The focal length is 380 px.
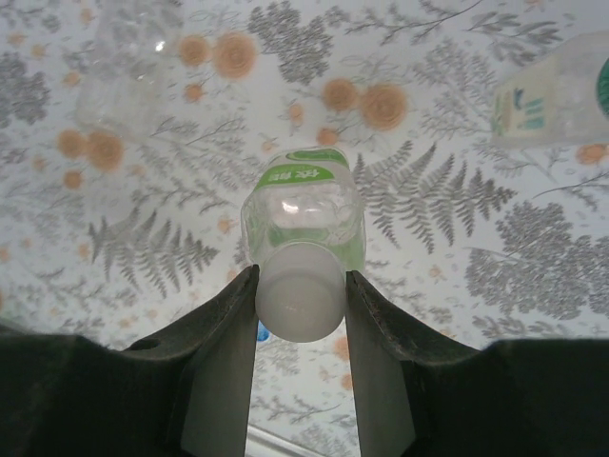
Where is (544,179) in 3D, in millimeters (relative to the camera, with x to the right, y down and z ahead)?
(204, -41, 317)

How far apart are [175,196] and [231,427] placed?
0.334 metres

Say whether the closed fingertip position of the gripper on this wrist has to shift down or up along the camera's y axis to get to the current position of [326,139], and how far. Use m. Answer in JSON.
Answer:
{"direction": "up", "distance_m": 0.100}

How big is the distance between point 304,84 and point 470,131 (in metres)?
0.152

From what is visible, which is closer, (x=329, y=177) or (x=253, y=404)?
(x=329, y=177)

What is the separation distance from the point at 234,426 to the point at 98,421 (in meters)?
0.060

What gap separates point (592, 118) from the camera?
0.593 feet

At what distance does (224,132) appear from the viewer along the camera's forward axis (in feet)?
1.200

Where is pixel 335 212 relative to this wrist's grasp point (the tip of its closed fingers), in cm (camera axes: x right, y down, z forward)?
(1.5, -2.5, 1.6)

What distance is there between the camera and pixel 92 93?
386 millimetres

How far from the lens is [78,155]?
1.327 feet

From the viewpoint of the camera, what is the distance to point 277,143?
358mm

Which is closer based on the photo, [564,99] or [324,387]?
[564,99]

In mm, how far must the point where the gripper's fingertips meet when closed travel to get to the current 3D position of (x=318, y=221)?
26

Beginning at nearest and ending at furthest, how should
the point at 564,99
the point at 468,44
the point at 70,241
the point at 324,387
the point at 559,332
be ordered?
the point at 564,99, the point at 468,44, the point at 559,332, the point at 324,387, the point at 70,241

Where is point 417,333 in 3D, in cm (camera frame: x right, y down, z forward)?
(2.4, 2.4, 8.2)

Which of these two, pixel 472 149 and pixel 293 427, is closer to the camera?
pixel 472 149

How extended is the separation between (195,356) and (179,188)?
349mm

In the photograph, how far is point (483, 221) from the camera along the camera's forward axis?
1.095 ft

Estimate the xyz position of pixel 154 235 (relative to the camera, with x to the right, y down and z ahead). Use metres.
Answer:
(-0.165, 0.009, 0.405)

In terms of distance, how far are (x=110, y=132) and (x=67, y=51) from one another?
9.2 cm

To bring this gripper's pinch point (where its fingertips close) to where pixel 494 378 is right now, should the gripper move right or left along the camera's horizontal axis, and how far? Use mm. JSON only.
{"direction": "right", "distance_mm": 20}

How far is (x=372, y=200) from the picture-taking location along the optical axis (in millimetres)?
350

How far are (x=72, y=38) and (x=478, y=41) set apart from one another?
38.9 centimetres

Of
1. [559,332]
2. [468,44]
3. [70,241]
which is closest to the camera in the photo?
[468,44]

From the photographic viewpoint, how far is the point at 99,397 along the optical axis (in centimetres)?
3.9

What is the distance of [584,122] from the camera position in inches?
7.32
